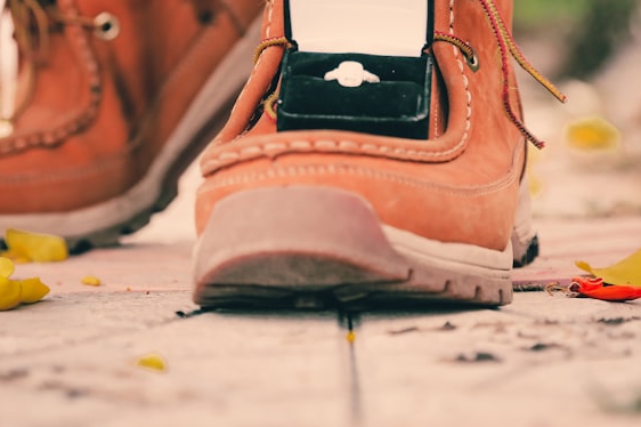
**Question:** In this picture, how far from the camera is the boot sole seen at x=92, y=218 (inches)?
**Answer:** About 29.0 in from the camera.

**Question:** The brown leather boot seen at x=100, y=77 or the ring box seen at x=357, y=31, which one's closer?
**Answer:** The ring box is in front.

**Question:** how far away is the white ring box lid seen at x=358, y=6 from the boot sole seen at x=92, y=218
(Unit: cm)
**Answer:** roughly 22.5 cm

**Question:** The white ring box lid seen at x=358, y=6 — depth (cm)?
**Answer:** 56.6 cm.

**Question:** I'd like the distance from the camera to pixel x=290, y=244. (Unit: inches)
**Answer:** Roughly 19.7 in.

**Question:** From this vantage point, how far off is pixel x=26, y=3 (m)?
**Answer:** 0.756 m.

